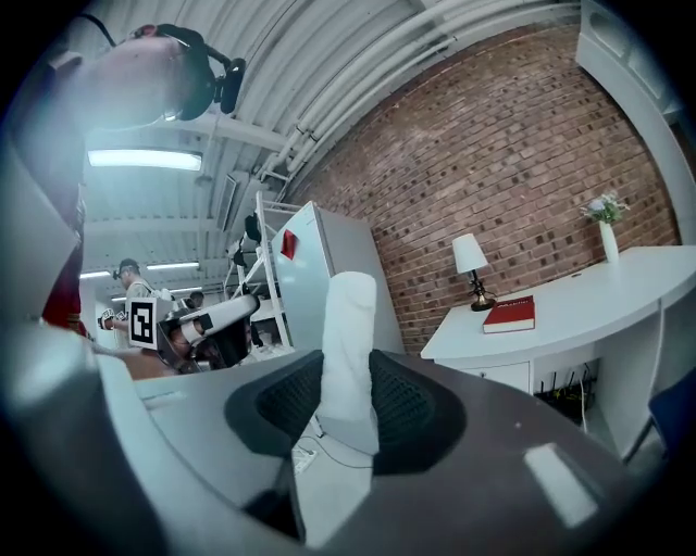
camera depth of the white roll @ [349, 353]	0.3 ft
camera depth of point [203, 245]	10.4 ft
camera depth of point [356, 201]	4.5 ft
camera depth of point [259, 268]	4.3 ft
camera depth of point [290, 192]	6.8 ft
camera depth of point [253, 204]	6.9 ft
